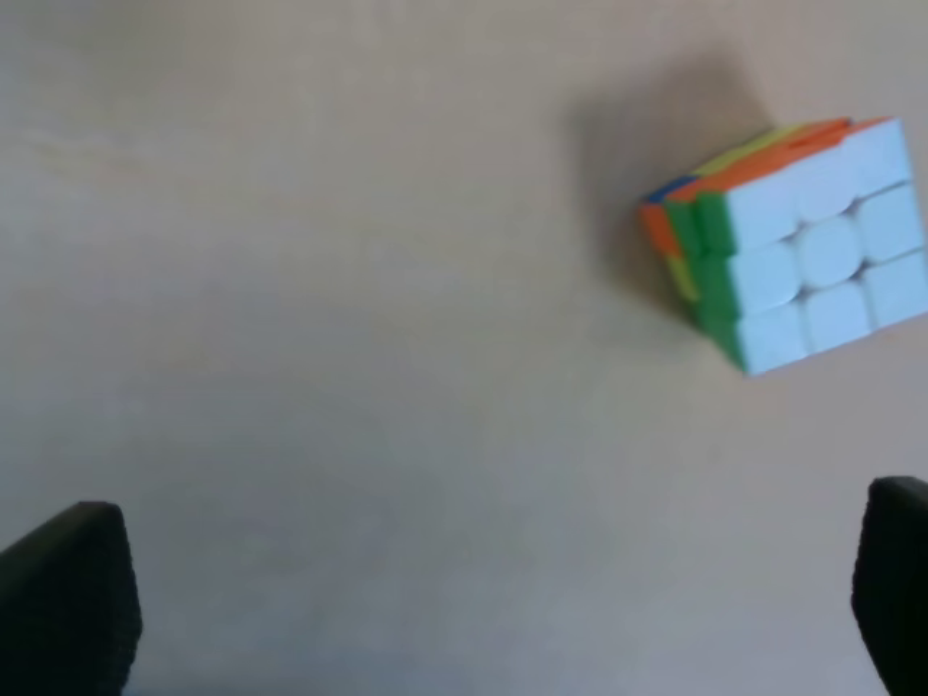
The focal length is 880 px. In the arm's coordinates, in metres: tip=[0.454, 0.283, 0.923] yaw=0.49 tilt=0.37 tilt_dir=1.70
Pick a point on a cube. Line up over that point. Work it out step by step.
Cube: at (788, 239)
Going straight down, the gripper lands at: (406, 399)
Gap right in the picture ≈ 0.101 m
Gap up in the picture ≈ 0.047 m
Picture right, in the arm's axes = (cos(yaw), sin(yaw)) = (cos(0.49), sin(0.49)) = (0.882, 0.471)
Picture up, in the arm's axes = (-sin(yaw), cos(yaw)) = (-0.471, 0.882)
Move = gap right × picture right + gap up × picture up = 0.101 × (0.882, 0.471) + 0.047 × (-0.471, 0.882) = (0.067, 0.089) m
Target = tip + move = (0.454, 0.283) + (0.067, 0.089) = (0.521, 0.372) m
Distance to move = √(0.067² + 0.089²) = 0.111 m
Lined up to begin with (within 0.02 m)? 0.111 ≥ 0.02, so no
